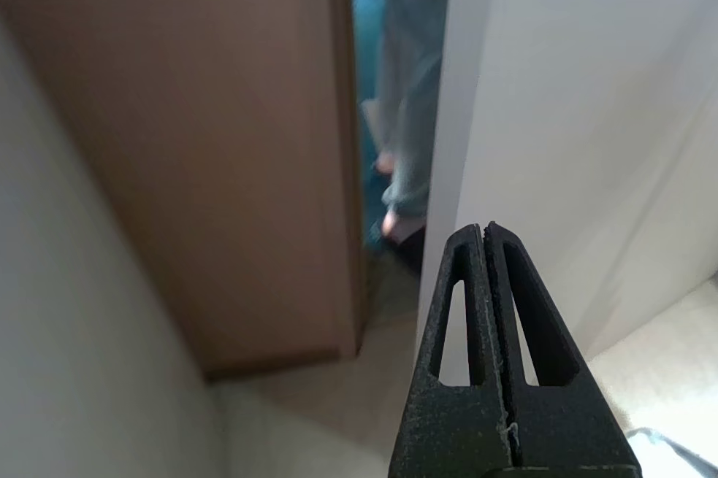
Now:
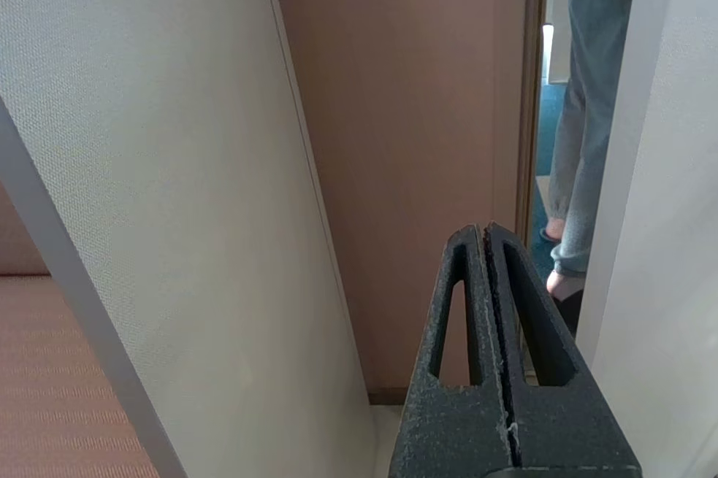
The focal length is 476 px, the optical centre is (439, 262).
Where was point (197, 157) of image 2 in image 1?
out of view
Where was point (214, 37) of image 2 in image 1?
out of view
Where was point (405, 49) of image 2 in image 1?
out of view
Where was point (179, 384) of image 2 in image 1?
out of view
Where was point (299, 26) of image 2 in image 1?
out of view
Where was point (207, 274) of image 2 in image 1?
out of view
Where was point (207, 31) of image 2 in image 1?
out of view
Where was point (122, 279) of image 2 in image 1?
out of view
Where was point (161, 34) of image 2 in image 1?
out of view
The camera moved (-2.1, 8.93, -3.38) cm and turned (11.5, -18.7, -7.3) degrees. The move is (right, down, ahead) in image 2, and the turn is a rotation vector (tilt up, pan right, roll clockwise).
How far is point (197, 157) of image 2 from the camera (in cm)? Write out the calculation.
Same point in image 1: out of view, so can't triangulate
Estimated depth ≈ 37.7 cm
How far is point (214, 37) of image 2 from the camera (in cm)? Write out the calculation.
Same point in image 1: out of view, so can't triangulate
Estimated depth ≈ 42.2 cm
